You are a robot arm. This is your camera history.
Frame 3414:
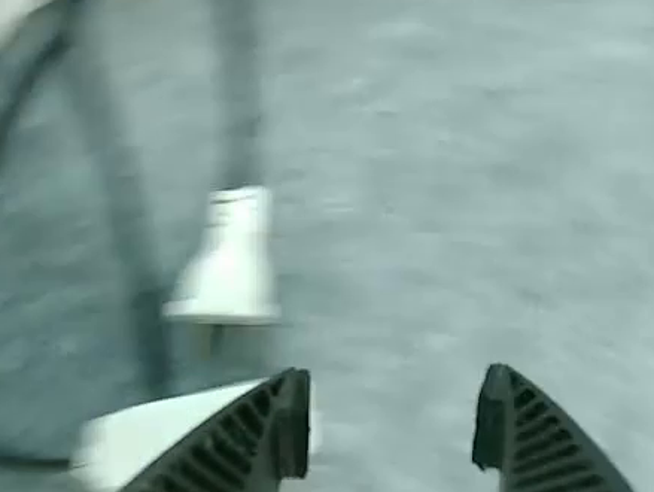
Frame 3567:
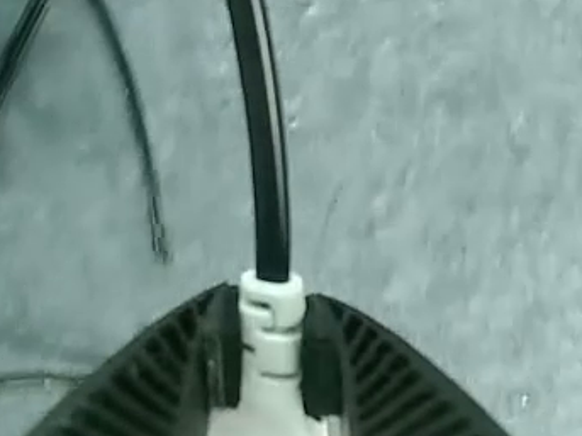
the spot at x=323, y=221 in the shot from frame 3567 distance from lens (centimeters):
26.7
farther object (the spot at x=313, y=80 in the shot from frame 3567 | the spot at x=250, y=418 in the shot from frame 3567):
spot at x=313, y=80 in the shot from frame 3567
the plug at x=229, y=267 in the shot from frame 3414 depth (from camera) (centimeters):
19.1
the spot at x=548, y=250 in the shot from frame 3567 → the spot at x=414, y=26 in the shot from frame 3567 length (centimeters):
9.2
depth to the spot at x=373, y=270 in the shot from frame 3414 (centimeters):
19.2
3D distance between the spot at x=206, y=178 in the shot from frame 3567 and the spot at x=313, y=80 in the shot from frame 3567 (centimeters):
5.1
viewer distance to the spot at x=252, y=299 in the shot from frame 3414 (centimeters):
19.1
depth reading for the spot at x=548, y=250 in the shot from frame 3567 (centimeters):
26.5
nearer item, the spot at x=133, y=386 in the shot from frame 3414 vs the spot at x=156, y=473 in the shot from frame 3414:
spot at x=156, y=473 in the shot from frame 3414
